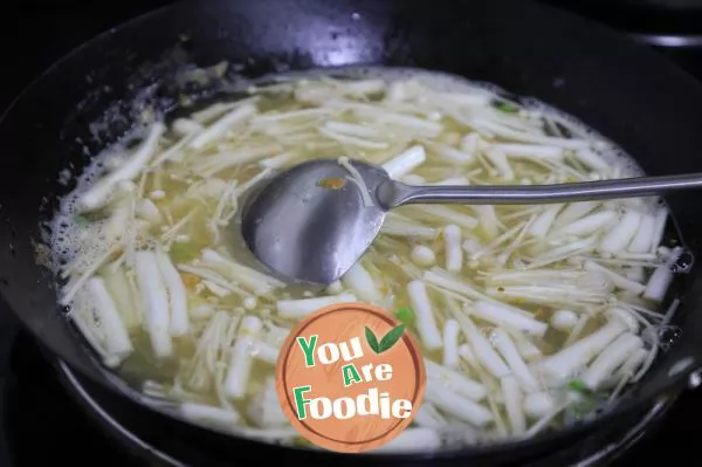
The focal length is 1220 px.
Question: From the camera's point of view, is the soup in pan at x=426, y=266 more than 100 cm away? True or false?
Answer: false

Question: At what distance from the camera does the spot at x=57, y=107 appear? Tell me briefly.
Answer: It's about 54.5 cm away.

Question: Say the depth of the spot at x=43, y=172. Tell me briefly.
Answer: Roughly 53.5 cm.

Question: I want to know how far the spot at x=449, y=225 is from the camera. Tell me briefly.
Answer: Roughly 54.5 cm.

